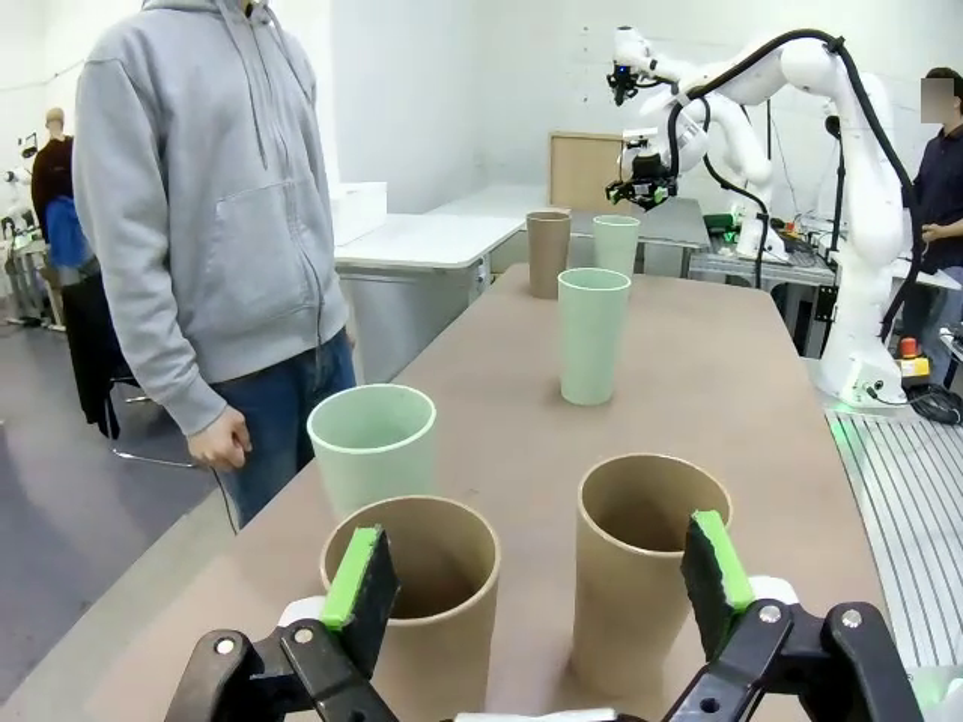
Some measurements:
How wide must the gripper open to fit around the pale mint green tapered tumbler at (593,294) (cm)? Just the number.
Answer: 7.2
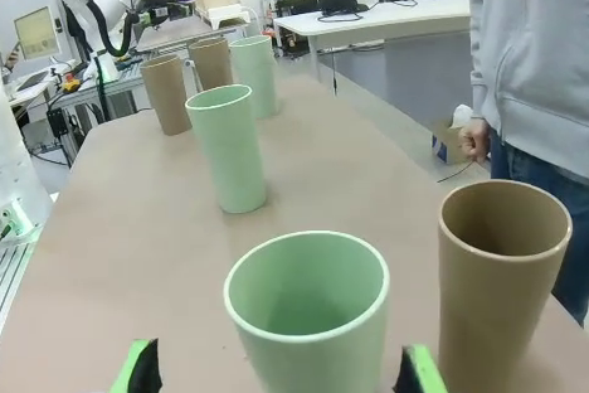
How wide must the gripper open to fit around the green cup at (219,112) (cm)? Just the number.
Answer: 7.0
